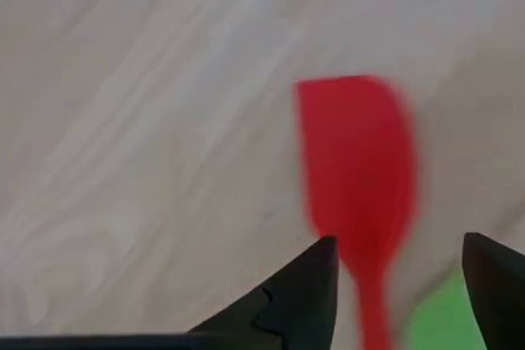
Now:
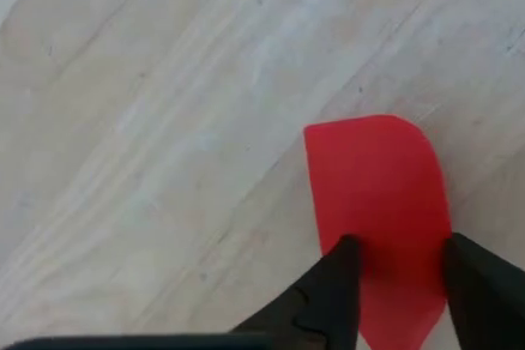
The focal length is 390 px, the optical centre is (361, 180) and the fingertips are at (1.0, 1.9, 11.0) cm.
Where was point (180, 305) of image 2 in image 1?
[160, 245]
